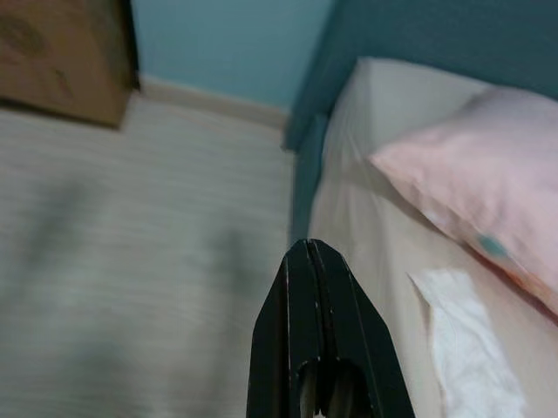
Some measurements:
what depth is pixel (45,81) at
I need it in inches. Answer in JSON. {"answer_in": 29.8}
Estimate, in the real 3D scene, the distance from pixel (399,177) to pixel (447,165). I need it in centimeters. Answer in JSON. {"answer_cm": 4.8}
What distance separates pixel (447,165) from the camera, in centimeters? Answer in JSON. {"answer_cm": 35.7}
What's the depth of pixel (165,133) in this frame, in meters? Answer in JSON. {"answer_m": 0.947}
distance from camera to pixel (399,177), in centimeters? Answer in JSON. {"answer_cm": 36.7}
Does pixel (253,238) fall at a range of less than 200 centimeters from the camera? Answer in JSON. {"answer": true}
